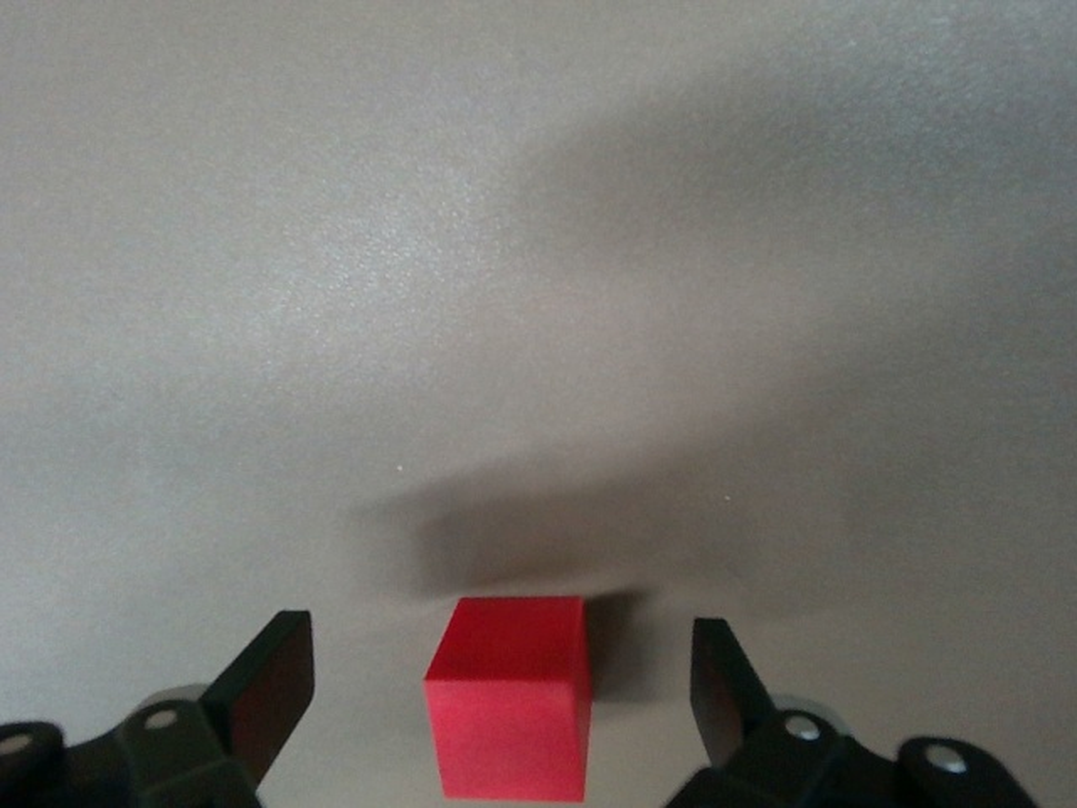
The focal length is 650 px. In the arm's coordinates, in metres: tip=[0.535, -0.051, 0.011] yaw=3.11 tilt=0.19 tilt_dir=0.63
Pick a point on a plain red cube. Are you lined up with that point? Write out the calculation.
Plain red cube: pixel (510, 694)
Going straight down, the gripper lands at: (502, 657)
Error right in the image ≈ 0.004 m
Error up in the image ≈ -0.001 m
Image right, in the arm's axes = (cos(yaw), sin(yaw)) = (cos(3.11), sin(3.11)) = (-1.000, 0.032)
Image up, in the arm's axes = (-sin(yaw), cos(yaw)) = (-0.032, -1.000)
Move = error right × image right + error up × image up = 0.004 × (-1.000, 0.032) + (-0.001) × (-0.032, -1.000) = (-0.004, 0.001) m
New position = tip + move = (0.535, -0.051) + (-0.004, 0.001) = (0.531, -0.050) m
Length of the move = √((-0.004)² + 0.001²) = 0.004 m
Lined up (within 0.02 m)? 0.004 < 0.02, so yes
